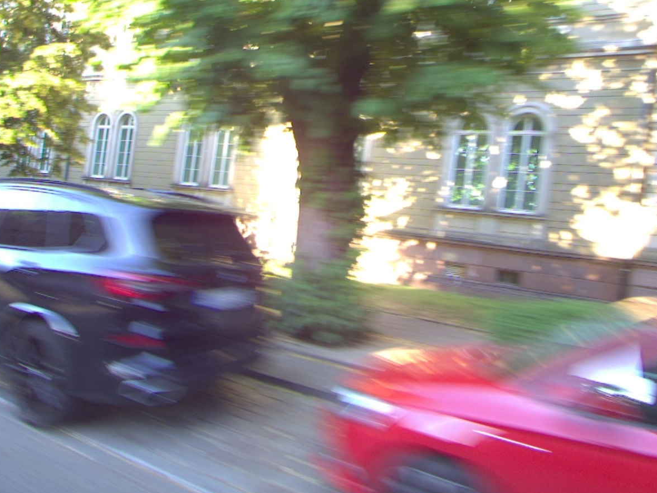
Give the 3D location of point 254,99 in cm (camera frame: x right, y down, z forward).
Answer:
(-93, -177, 682)

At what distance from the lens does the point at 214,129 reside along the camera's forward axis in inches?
316

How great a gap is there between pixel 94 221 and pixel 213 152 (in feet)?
70.0

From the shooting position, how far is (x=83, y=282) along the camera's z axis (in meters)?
3.81

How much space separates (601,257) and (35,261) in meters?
16.6

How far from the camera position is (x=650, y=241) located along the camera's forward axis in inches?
634

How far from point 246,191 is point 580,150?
502 inches

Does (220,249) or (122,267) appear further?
(220,249)

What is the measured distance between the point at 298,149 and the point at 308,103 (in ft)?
5.73

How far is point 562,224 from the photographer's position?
17.7m

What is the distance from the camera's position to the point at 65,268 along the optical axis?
381 cm

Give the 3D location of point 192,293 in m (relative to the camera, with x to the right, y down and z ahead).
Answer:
(-1.00, 0.33, 3.98)

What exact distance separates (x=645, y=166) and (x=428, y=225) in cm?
669

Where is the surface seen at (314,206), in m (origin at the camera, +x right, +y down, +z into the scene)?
(-0.20, -0.52, 7.41)

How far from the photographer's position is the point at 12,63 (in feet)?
43.8

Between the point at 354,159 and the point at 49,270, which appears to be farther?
the point at 354,159

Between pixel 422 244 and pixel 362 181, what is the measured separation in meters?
12.0

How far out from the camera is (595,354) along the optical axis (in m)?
2.71

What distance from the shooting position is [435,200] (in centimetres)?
1962

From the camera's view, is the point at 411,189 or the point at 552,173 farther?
the point at 411,189

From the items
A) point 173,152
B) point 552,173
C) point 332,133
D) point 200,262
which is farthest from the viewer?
point 173,152

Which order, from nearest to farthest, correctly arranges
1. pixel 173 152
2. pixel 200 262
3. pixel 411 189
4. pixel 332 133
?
pixel 200 262 < pixel 332 133 < pixel 411 189 < pixel 173 152

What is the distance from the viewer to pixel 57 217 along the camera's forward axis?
4056mm
